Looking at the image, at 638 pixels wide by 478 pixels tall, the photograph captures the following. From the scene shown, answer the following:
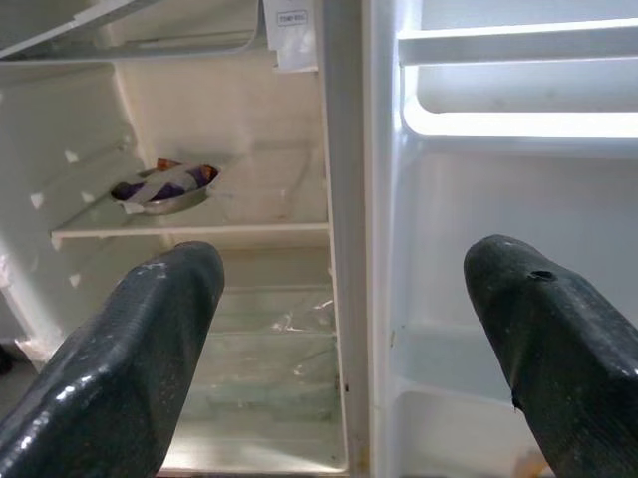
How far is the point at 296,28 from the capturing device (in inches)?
13.99

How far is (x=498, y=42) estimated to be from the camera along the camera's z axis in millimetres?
185

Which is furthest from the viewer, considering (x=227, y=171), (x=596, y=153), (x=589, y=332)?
(x=227, y=171)

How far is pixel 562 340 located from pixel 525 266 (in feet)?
0.06

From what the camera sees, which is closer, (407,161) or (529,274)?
(529,274)

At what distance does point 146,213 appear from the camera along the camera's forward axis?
0.54 metres

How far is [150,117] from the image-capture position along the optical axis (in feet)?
2.29

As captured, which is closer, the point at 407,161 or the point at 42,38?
the point at 407,161

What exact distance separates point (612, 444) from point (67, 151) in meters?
0.67

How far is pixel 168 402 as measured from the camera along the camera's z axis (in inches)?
2.77

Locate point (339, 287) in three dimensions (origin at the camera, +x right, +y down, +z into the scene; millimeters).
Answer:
(16, 45, 375)

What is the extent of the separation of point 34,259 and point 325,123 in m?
0.44

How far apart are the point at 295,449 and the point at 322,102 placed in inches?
22.50

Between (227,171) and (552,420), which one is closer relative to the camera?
(552,420)

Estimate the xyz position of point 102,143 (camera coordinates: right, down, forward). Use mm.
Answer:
(-353, -152, 640)

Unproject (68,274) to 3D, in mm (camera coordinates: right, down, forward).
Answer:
(-357, 50, 561)

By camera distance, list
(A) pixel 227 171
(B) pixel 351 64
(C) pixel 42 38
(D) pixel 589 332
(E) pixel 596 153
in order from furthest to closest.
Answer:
(A) pixel 227 171 → (C) pixel 42 38 → (B) pixel 351 64 → (E) pixel 596 153 → (D) pixel 589 332

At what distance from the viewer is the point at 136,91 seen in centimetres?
67.8

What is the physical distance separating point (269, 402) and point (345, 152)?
0.53 m

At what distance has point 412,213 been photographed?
26.2 centimetres

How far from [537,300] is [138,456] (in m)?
0.07

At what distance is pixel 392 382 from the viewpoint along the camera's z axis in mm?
320

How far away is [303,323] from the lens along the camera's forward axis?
617mm
